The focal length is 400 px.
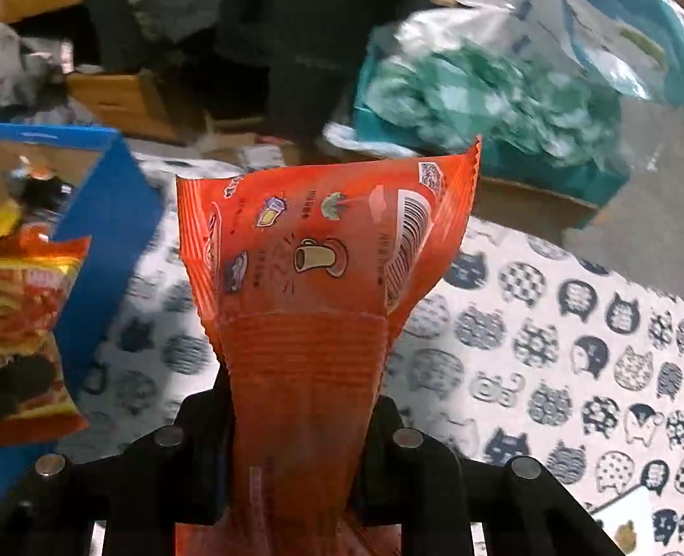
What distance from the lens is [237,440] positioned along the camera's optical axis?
0.261 feet

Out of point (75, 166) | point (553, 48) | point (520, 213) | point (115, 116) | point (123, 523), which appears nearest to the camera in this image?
point (123, 523)

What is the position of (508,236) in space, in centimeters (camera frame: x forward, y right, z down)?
(30.8, 13.9, -3.3)

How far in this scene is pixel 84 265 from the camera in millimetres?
244

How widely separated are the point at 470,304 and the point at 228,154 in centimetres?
54.5

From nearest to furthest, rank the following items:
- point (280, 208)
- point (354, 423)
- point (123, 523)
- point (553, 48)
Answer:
point (123, 523), point (354, 423), point (280, 208), point (553, 48)

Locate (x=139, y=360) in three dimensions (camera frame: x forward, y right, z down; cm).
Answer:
(27.0, -15.2, 6.4)

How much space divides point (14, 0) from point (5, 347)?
958 millimetres

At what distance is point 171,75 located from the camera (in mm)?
707

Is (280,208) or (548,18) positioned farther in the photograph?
(548,18)

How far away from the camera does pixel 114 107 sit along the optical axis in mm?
778

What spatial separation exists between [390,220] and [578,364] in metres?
0.275

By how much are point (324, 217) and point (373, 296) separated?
24mm

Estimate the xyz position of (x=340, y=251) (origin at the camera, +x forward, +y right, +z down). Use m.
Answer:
(0.091, 0.000, -0.006)

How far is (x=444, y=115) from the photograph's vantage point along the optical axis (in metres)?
0.334

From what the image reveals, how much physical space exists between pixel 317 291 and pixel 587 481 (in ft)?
0.990

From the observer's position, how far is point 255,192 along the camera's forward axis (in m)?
0.109

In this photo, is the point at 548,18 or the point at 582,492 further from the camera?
the point at 548,18

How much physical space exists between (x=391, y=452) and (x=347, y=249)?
0.151ft

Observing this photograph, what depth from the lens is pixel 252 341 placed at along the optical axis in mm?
85

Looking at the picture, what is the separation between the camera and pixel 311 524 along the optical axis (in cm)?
7.7

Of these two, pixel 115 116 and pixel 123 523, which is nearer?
pixel 123 523

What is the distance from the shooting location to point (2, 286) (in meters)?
0.113
